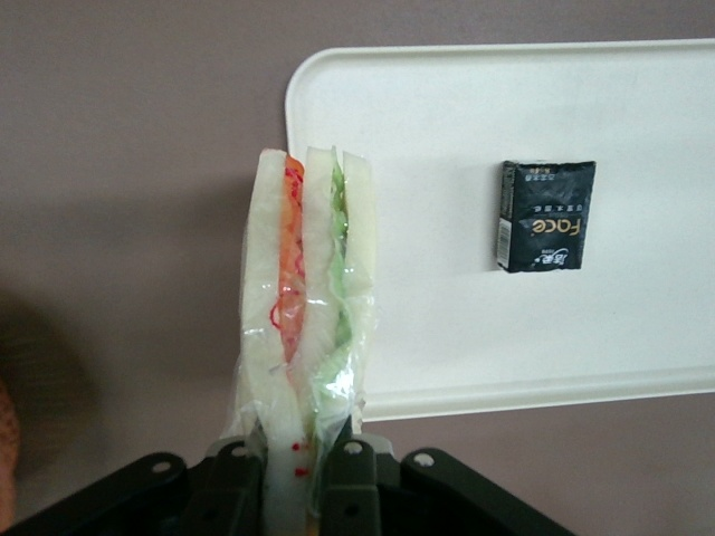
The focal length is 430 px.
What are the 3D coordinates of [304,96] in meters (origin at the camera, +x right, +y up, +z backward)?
(-0.036, 0.114, -0.277)

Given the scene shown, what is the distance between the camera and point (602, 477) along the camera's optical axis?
40.0 centimetres

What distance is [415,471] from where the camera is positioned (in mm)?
99

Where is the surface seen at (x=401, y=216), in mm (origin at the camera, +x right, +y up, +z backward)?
(29, 41, -307)

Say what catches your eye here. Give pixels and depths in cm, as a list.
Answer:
- tray (447, 346): 34.3 cm
- black packet (544, 214): 28.6 cm

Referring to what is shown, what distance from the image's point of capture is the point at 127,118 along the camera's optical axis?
27.5 centimetres

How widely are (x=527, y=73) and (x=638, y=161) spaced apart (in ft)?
0.347

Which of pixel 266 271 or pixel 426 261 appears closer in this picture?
pixel 266 271

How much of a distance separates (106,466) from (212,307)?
0.169 m

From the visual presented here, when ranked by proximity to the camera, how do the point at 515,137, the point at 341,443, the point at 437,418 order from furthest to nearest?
the point at 437,418, the point at 515,137, the point at 341,443

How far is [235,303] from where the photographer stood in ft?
1.047

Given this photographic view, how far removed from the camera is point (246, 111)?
0.914 ft

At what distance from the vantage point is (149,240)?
30.0 cm

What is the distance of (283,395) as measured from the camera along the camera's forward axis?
12.1 cm

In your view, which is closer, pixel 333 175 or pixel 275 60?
pixel 333 175

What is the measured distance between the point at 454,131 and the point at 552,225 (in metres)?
0.091

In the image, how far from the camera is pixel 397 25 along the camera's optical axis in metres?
0.270

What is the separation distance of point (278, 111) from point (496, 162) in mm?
151
